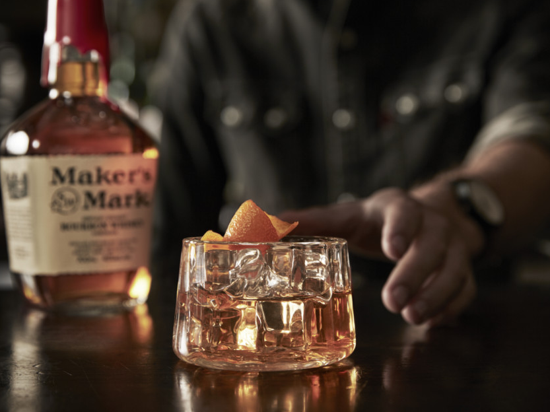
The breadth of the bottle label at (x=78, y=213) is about 0.089 m.
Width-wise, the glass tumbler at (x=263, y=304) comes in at 0.084 m.
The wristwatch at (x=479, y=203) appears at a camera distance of 0.774 m.
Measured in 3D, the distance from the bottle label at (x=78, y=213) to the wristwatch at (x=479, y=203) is 0.285 m.
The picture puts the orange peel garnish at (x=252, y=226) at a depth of 0.548 m.
